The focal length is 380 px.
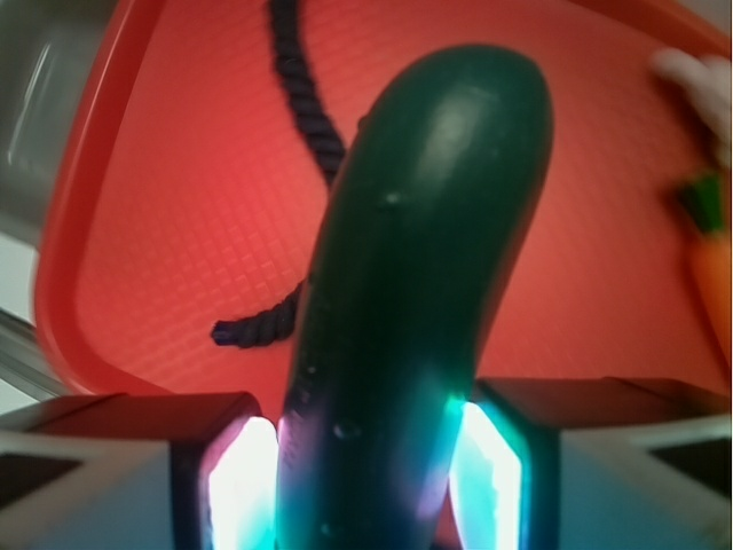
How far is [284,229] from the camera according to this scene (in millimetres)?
202

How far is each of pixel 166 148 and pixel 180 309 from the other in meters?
0.090

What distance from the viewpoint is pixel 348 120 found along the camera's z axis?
7.69 inches

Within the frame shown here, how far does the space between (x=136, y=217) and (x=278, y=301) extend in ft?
0.312

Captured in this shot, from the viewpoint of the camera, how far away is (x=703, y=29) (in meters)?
0.170

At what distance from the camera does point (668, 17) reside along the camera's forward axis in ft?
0.565

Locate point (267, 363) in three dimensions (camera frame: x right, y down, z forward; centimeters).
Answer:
(-4.4, 4.6, 20.7)

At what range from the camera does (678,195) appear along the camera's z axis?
0.595 feet

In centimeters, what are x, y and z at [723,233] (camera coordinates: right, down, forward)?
(18.7, -2.4, 16.8)

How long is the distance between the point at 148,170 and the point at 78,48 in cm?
9.8

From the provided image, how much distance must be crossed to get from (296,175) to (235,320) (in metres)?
0.085

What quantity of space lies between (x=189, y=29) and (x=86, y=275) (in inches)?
6.01

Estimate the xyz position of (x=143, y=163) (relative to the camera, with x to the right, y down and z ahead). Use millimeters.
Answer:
(-115, -66, 207)

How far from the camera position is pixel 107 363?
0.707 ft

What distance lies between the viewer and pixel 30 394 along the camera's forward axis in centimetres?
22.4

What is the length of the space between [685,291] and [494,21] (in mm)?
174

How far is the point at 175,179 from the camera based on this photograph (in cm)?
20.6

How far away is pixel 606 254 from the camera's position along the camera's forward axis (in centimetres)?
18.8
